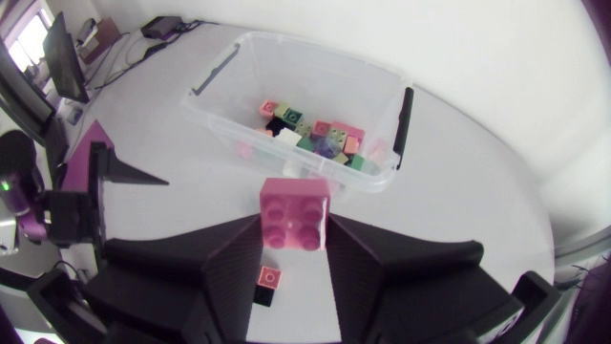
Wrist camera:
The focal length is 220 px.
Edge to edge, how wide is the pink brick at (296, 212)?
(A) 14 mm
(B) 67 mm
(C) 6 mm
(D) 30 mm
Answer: (D)
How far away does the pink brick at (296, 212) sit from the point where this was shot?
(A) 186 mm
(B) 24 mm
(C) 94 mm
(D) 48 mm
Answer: (C)
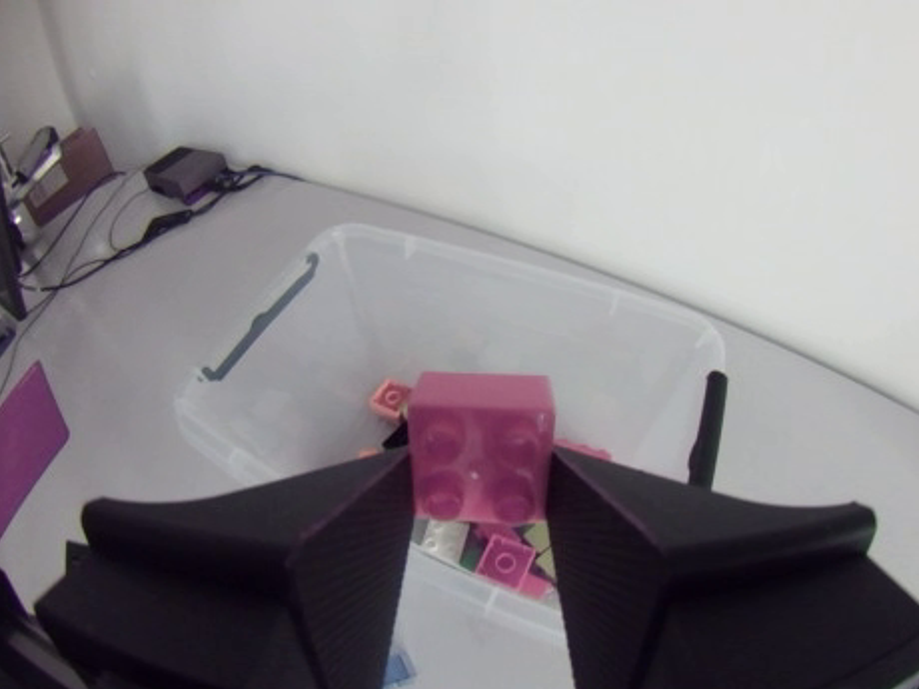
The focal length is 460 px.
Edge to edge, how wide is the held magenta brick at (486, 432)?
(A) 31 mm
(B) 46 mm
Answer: (A)
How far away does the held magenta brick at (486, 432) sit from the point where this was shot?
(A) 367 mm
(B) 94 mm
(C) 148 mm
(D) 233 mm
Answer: (B)
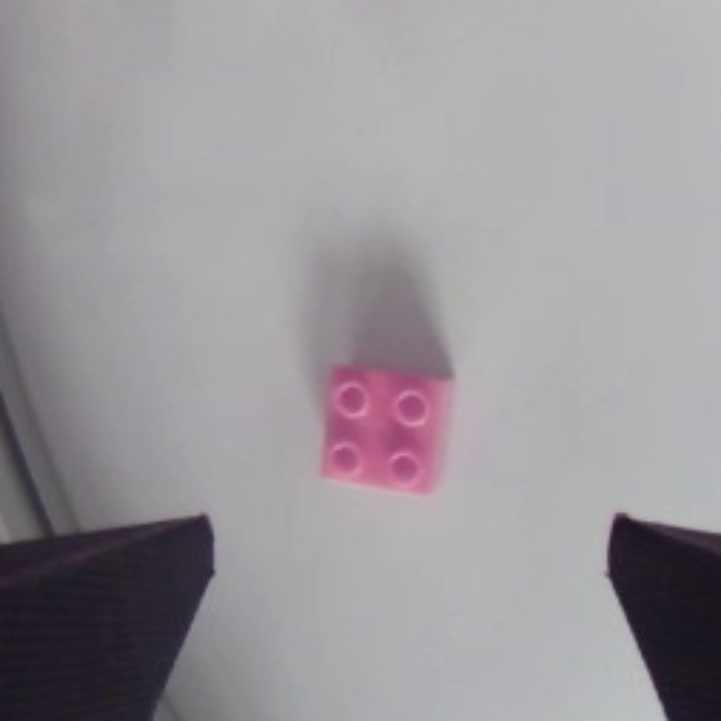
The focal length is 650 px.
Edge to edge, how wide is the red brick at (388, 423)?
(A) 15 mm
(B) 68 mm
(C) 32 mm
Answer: (C)
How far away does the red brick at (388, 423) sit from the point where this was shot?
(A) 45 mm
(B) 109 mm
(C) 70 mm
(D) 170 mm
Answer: (D)
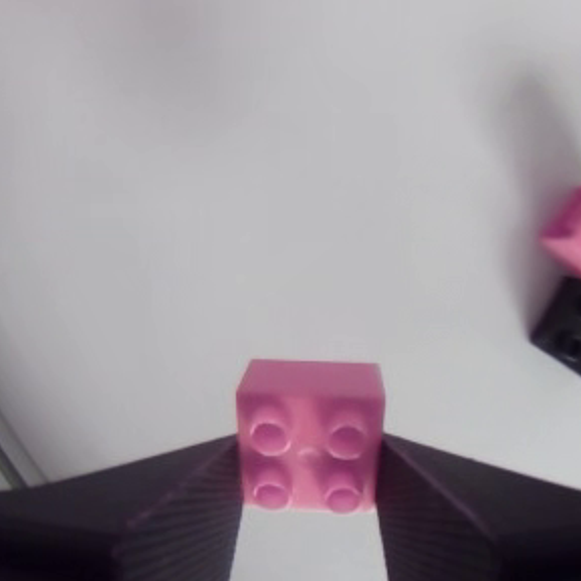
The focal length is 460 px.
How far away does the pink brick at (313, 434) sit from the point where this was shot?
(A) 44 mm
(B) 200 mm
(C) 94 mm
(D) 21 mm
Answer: (C)
